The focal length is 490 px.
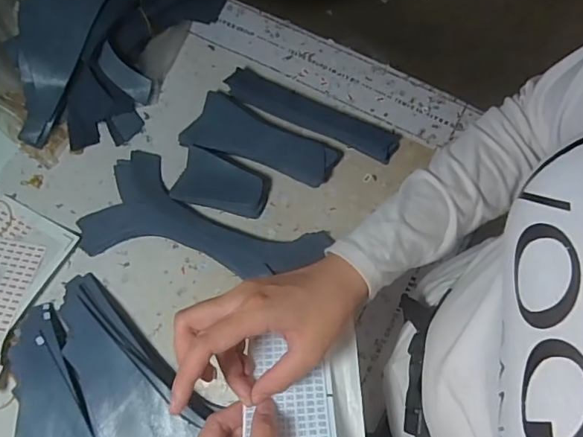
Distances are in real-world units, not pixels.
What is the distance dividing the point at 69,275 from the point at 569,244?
0.471m

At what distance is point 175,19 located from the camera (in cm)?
58.4

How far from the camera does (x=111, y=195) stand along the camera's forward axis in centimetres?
54.1

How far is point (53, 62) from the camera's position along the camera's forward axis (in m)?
0.527

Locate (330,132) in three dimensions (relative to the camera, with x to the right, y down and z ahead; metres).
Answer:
(0.043, -0.096, 0.541)

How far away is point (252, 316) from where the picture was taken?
0.305 metres

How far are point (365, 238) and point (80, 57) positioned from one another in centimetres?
38.0

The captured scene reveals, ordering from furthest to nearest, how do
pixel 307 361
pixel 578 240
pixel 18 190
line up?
1. pixel 18 190
2. pixel 307 361
3. pixel 578 240

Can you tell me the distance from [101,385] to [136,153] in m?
0.248

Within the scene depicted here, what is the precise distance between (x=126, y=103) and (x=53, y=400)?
12.54 inches

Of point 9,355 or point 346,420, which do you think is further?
point 9,355

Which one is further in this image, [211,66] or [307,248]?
[211,66]

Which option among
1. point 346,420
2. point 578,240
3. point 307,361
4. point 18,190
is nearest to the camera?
point 578,240

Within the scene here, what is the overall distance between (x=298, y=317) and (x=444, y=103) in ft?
1.159

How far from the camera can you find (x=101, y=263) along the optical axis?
0.520 meters

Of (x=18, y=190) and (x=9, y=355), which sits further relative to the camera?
(x=18, y=190)

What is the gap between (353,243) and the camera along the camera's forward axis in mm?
348

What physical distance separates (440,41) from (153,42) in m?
1.301

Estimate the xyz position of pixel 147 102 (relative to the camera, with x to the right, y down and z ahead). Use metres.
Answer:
(-0.166, -0.134, 0.575)

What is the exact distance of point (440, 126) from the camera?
0.545 m

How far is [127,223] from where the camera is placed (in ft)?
1.707

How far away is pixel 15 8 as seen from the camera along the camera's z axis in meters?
0.526

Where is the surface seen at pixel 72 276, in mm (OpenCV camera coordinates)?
(-224, 60, 517)
